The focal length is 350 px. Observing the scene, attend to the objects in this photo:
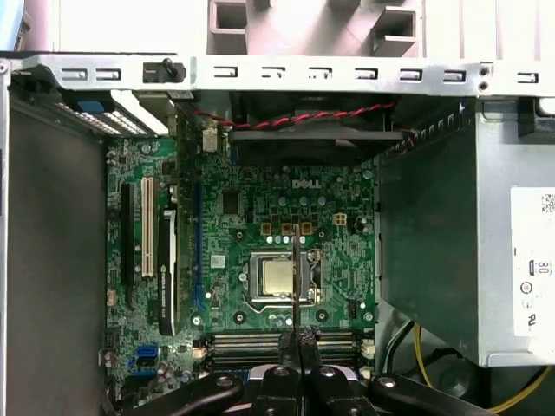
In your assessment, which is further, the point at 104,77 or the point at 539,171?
the point at 539,171

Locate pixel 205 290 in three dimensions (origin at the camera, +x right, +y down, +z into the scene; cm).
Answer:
(-6.4, 7.0, 31.0)

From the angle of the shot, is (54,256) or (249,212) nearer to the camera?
(54,256)

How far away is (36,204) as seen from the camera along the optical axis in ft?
0.71

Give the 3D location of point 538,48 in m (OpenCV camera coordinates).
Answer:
(0.263, -0.165, 0.342)

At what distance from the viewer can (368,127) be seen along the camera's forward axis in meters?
0.18

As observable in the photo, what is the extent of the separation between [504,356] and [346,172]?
18.9cm

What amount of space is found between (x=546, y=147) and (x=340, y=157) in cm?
11.5

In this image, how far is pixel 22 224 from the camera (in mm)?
203

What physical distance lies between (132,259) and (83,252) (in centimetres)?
4.1

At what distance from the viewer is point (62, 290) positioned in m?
0.24

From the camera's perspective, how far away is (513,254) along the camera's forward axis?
17.9 cm

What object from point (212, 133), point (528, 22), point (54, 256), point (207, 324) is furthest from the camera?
point (528, 22)

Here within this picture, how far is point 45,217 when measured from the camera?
0.23m

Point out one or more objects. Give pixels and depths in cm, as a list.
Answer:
- power supply (450, 252): 20.5 cm
- processor socket (276, 280): 30.8 cm
- expansion card (165, 269): 24.0 cm

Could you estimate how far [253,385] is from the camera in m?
0.12

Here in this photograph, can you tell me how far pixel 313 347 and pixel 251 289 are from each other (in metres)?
0.17

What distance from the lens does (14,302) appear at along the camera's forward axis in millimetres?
197
